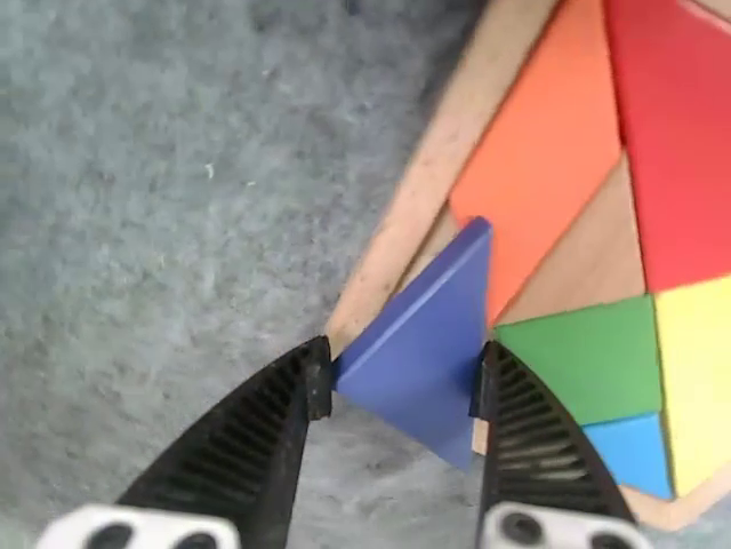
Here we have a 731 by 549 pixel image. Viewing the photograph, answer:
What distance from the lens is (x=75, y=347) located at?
154 mm

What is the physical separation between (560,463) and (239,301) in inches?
3.59

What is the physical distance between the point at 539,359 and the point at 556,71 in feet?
0.226

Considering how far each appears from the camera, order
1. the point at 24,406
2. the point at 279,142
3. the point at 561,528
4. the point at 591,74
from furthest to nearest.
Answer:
the point at 24,406
the point at 279,142
the point at 591,74
the point at 561,528

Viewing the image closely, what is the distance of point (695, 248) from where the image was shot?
11.8 cm

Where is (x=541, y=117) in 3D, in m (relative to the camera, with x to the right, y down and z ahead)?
(0.037, -0.031, 0.107)

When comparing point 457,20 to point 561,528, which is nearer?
point 561,528

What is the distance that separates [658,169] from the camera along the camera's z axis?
0.361 feet

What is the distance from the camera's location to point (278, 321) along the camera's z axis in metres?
0.147

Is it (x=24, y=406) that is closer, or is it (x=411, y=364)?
(x=411, y=364)

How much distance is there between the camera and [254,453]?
9.1 cm

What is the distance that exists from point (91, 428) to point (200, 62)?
0.123m

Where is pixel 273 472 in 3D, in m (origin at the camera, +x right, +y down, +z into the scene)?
(-0.015, 0.034, 0.088)

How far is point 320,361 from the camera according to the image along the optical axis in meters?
0.115

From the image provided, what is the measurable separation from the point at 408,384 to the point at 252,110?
73 mm

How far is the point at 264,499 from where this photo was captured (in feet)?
0.268

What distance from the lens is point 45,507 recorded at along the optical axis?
18.7 cm

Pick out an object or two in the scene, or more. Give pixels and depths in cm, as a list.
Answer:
- dark blue triangle (424, 344): 11.7 cm
